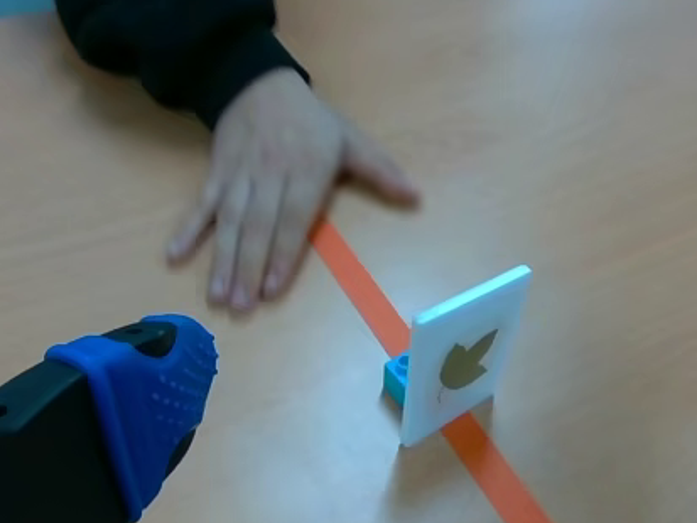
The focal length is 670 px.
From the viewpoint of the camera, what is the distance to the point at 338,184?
1.428 ft

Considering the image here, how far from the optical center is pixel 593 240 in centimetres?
40.9

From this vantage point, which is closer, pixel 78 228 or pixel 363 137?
pixel 78 228

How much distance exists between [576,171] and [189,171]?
258 millimetres

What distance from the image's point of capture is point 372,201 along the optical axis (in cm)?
42.6

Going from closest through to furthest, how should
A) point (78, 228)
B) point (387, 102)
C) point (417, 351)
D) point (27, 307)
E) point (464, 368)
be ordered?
point (417, 351) < point (464, 368) < point (27, 307) < point (78, 228) < point (387, 102)

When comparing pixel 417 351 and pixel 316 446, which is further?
pixel 316 446

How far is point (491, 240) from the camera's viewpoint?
0.406 meters

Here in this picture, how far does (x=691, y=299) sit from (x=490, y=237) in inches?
4.99

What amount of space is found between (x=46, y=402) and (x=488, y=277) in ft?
1.077

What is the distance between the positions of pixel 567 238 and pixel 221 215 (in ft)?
0.695

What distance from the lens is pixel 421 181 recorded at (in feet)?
1.442

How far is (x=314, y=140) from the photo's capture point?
1.395ft

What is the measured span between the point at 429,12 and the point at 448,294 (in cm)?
31.0

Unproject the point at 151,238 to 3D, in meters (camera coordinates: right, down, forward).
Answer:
(-0.113, -0.012, 0.398)

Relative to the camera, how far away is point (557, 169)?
0.455m

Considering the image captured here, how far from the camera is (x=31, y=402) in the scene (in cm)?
8.0

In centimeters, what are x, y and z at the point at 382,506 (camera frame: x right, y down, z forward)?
(1.5, 11.2, 29.4)

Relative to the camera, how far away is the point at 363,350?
35.1cm

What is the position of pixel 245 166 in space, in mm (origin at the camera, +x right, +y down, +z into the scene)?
(-61, -57, 416)

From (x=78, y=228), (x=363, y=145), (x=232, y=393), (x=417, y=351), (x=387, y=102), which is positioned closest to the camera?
(x=417, y=351)

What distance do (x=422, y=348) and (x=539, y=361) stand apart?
0.113 meters
